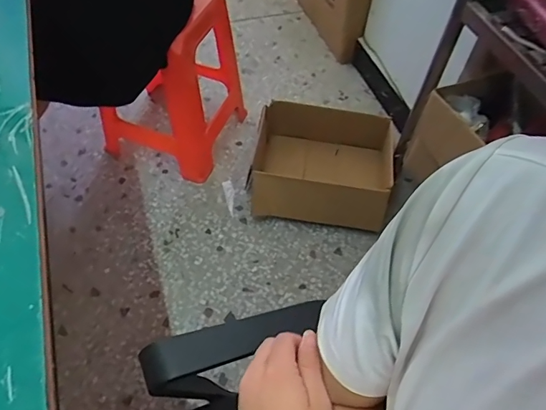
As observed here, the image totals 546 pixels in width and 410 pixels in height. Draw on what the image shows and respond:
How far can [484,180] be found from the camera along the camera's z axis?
24.3 centimetres

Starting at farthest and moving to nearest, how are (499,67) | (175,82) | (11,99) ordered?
(175,82), (499,67), (11,99)

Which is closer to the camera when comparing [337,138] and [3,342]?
[3,342]

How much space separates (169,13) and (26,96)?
700mm

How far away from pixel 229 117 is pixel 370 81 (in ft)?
1.742

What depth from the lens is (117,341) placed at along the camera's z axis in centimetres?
113.3

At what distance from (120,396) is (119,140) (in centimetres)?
76.8

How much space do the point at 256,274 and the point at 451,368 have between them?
1.014 metres

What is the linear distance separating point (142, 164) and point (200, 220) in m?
0.288

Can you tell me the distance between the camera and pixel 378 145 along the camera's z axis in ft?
4.855

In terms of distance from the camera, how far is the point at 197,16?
1.200 metres

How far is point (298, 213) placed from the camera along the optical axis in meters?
1.318

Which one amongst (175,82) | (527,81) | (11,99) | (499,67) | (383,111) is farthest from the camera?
(383,111)

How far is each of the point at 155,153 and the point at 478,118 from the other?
946 mm

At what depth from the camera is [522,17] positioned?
32.89 inches

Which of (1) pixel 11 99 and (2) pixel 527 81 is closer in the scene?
(1) pixel 11 99

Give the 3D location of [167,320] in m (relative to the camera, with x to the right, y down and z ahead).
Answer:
(-0.273, 0.297, 1.165)

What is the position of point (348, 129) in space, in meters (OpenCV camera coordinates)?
(0.243, -0.243, 1.451)

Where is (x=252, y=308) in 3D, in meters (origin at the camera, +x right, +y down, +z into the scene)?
(-0.054, 0.274, 1.194)

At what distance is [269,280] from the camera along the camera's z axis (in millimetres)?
1243

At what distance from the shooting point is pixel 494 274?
0.230 metres

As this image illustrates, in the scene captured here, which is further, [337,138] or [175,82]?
[337,138]

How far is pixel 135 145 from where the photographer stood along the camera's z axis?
1.466m
